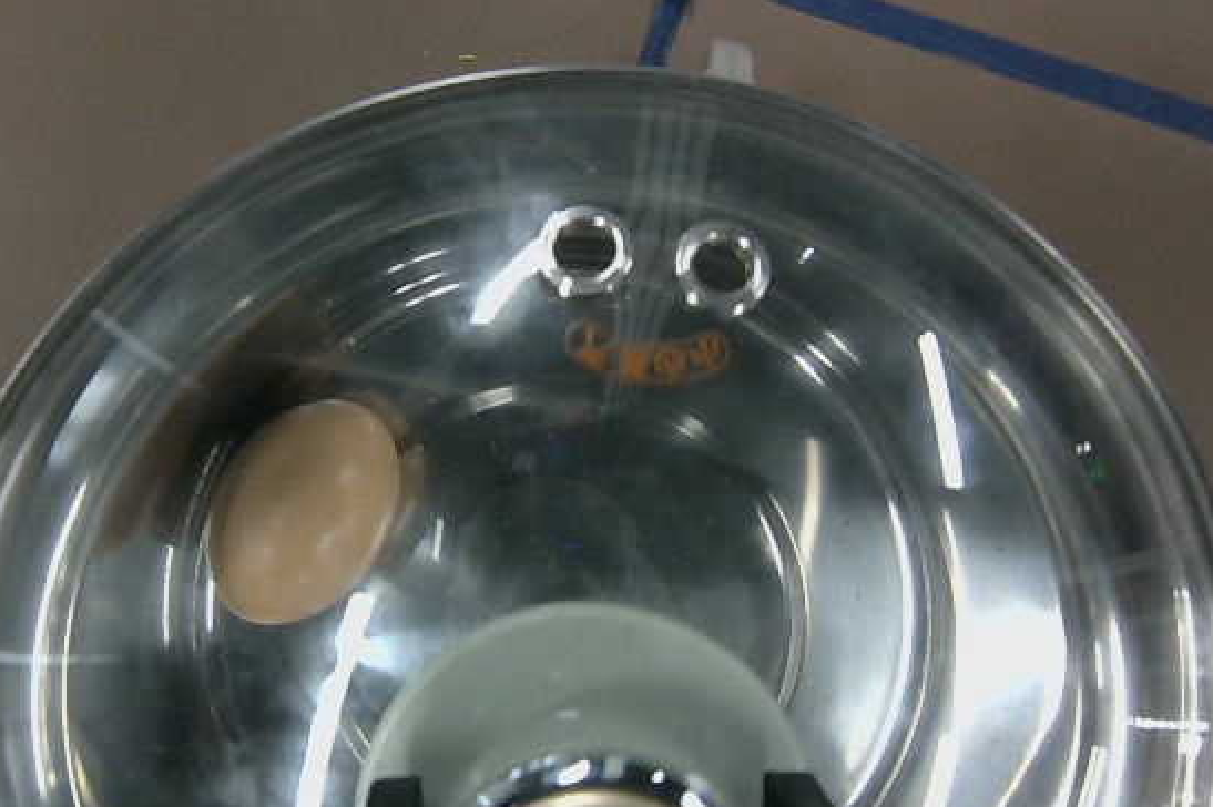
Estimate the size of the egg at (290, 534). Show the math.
Real span ~ 5.8 cm
Edges: (251, 619), (352, 401)
Span in the image = sqrt((352 - 251)**2 + (619 - 401)**2) = 240 px
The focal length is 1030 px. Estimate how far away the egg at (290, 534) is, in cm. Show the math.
Depth = focal length * real span / span in the image = 1030 * 5.8 / 240 = 24.9 cm
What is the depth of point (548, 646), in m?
0.159
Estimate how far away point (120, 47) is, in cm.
30.8
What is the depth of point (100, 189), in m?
0.312
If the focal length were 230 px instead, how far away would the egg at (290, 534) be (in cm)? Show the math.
Depth = focal length * real span / span in the image = 230 * 5.8 / 240 = 5.6 cm
